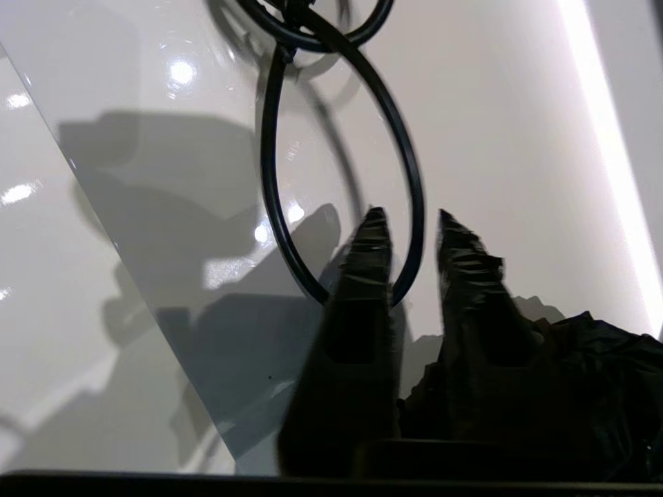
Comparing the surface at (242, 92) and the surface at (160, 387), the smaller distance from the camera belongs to the surface at (242, 92).
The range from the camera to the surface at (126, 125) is 137 mm.
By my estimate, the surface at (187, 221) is 146 mm from the camera.
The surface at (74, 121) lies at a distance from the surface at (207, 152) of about 36 mm.
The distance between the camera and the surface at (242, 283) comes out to 153 mm.
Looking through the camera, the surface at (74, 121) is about 133 mm away.
